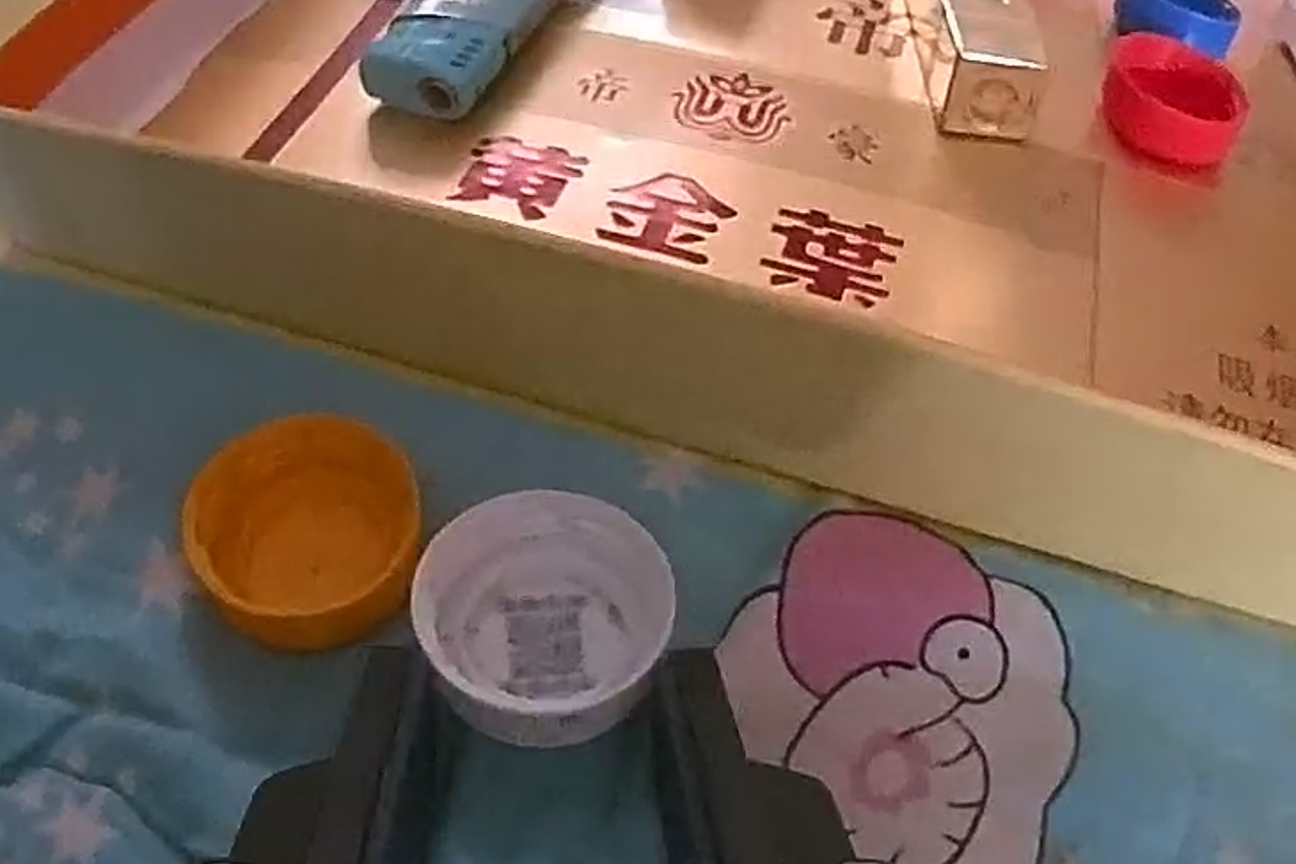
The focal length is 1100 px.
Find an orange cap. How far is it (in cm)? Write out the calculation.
Pixel: (302, 529)
Edge pixels: (184, 562), (421, 507)
Size in pixels = sqrt((421 - 184)**2 + (562 - 507)**2) = 243 px
Real size ~ 3.1 cm
Depth = focal length * real size / size in pixels = 1100 * 3.1 / 243 = 14.0 cm
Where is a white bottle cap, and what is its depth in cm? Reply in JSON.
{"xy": [542, 616], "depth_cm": 12.9}
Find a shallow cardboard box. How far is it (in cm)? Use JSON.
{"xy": [393, 265], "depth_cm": 14.4}
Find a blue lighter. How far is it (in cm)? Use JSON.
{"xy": [494, 0], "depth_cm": 20.0}
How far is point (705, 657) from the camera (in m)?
0.116
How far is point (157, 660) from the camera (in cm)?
13.0
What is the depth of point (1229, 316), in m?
0.163
